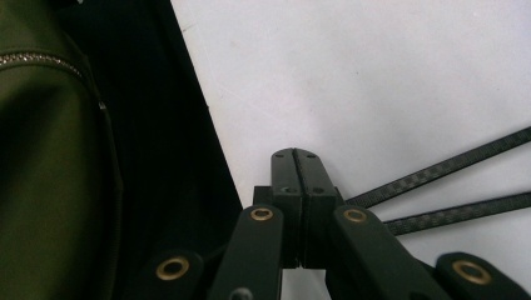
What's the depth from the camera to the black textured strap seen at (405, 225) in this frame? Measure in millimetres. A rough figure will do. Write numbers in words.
One hundred millimetres
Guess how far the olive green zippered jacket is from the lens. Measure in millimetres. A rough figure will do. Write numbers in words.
One hundred thirty-nine millimetres
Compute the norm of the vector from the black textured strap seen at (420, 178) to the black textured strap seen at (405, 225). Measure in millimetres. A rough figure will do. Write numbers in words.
Nineteen millimetres
